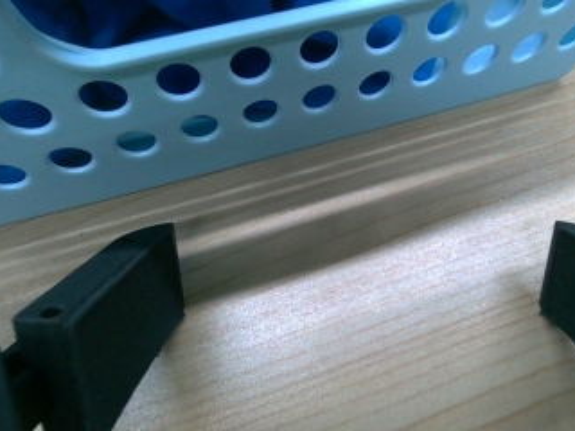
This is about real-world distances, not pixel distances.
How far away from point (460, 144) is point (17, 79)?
0.110m

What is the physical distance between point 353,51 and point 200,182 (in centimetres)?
5.7

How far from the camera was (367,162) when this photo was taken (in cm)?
11.5

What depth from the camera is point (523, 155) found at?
0.112 m

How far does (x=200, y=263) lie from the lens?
0.106 meters

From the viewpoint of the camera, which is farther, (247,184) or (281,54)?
(247,184)

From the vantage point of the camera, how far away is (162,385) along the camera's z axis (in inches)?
3.66

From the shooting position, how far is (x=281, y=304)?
99 millimetres

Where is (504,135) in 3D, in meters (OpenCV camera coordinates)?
(0.068, -0.025, 0.116)

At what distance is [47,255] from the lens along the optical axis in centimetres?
11.0

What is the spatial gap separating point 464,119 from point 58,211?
0.122 meters

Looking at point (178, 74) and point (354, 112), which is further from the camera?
point (354, 112)

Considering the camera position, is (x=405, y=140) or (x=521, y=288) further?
(x=405, y=140)

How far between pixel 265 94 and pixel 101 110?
0.113 feet

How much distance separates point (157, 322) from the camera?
0.260 ft

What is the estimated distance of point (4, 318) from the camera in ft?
0.338

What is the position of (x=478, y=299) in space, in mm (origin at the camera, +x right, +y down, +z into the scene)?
(49, 21, 95)
